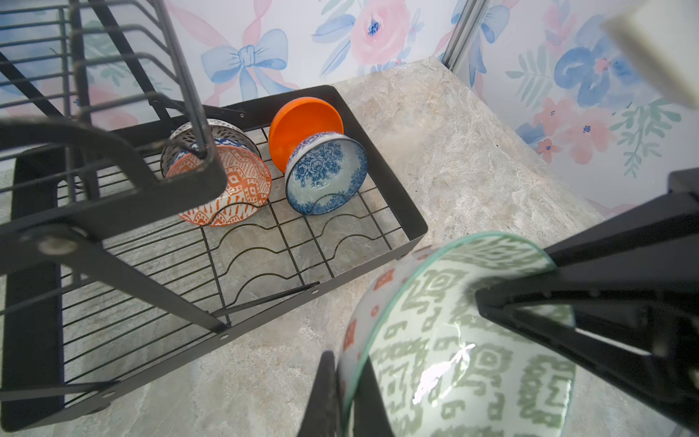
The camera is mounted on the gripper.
[INFO] depth to the spot at (380, 32) (inches): 19.2
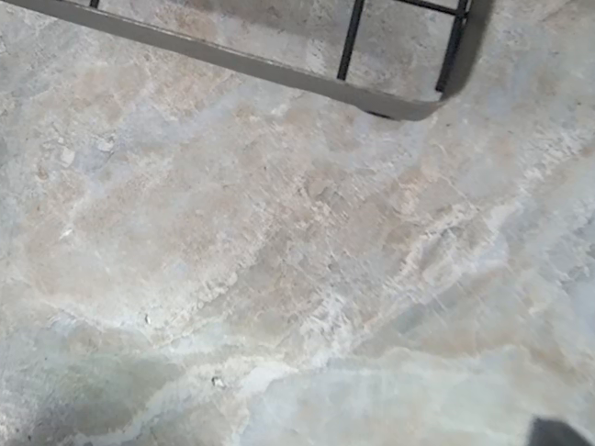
[INFO] depth to the spot at (61, 250) (inches): 9.6
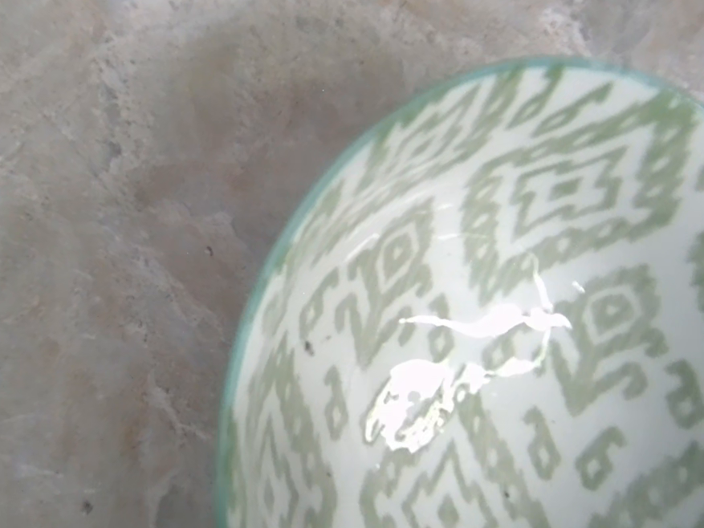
[INFO] depth to the spot at (209, 179) (inches): 4.9
